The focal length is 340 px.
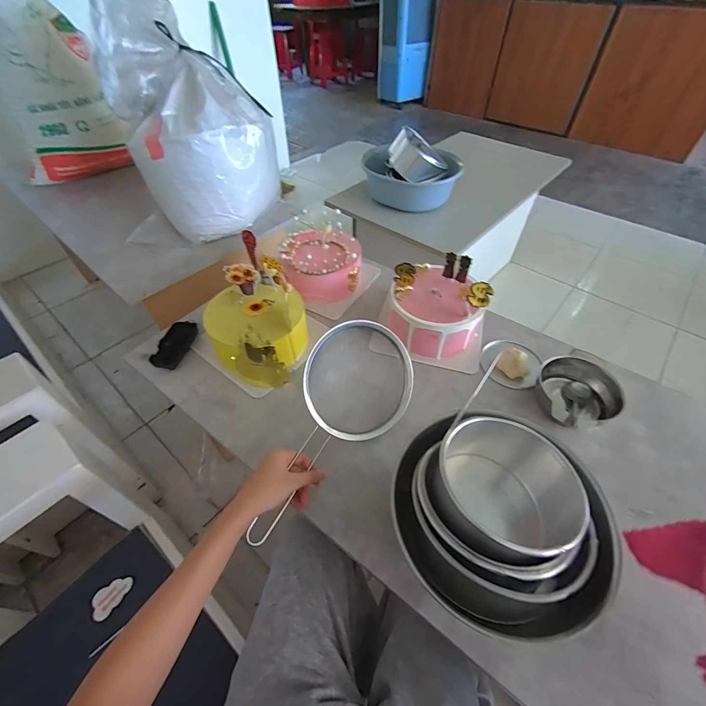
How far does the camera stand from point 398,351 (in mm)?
548

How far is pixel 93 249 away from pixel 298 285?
0.677 m

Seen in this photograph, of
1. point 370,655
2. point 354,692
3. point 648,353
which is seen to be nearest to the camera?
point 354,692

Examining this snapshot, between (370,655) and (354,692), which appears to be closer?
(354,692)

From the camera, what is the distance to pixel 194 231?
35.45 inches

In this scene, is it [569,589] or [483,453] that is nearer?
[569,589]

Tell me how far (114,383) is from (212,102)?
92.8cm

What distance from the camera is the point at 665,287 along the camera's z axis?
1549 millimetres

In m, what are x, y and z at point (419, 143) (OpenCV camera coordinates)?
(0.206, -0.646, 1.058)

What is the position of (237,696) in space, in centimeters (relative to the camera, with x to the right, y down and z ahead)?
(-14.7, 43.7, 43.6)

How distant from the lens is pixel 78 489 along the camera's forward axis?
50.7 cm

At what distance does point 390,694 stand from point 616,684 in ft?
0.838

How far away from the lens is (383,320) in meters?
0.722

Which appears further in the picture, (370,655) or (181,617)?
(370,655)

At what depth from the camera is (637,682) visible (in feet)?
1.197

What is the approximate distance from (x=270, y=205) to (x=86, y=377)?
0.901 m

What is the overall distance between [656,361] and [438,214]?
3.157ft

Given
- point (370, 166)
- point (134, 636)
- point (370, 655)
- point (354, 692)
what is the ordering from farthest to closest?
point (370, 166), point (370, 655), point (354, 692), point (134, 636)

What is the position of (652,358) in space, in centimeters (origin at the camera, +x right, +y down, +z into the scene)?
(110.6, 1.9, 126.3)

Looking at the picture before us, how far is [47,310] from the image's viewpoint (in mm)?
1463

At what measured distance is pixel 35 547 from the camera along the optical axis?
0.791 metres

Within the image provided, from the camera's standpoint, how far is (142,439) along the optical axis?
109.3 cm

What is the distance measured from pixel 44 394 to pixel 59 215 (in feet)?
3.115
